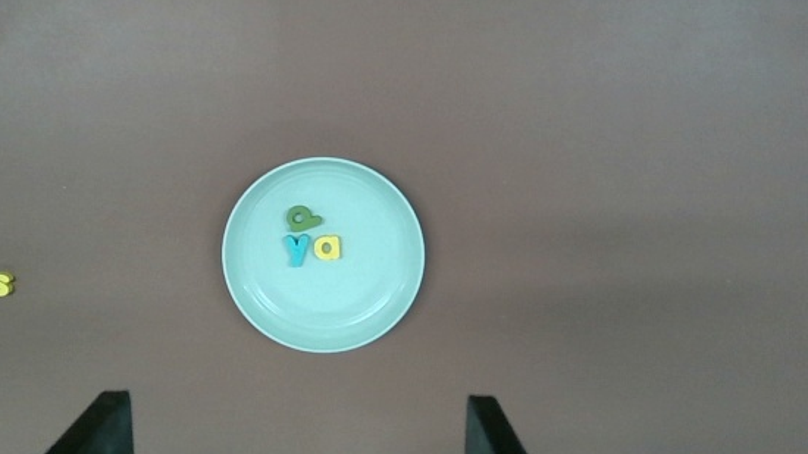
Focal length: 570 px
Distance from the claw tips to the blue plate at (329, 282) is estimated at 42.1 cm.
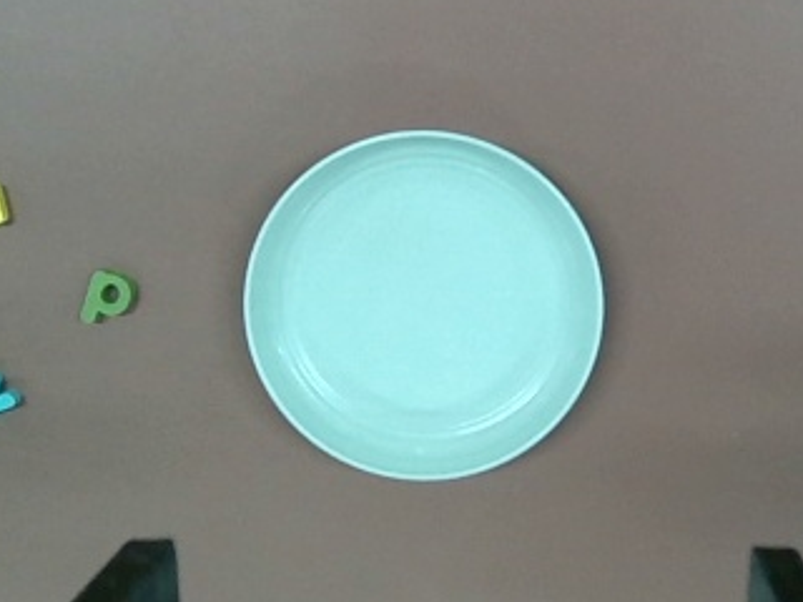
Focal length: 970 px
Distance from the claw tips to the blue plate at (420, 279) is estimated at 39.7 cm.
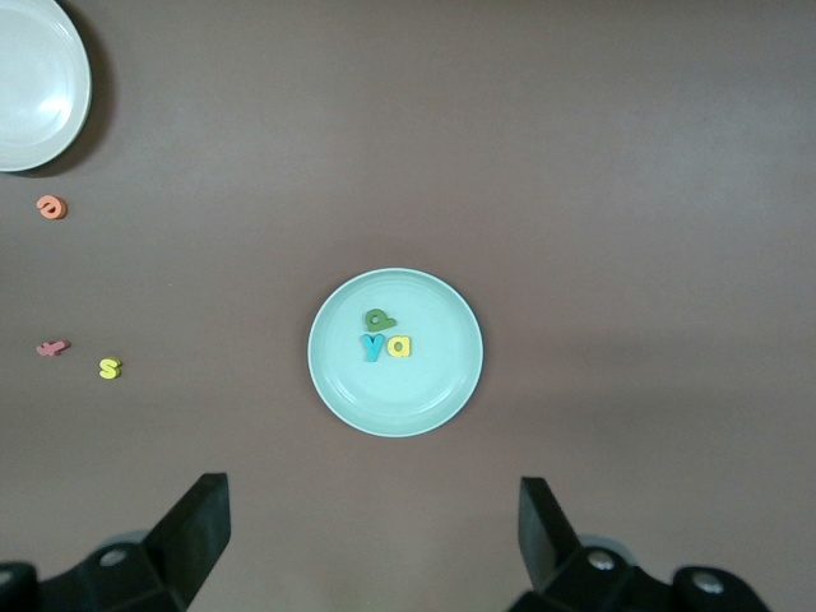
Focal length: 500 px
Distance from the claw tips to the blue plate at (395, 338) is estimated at 41.2 cm.
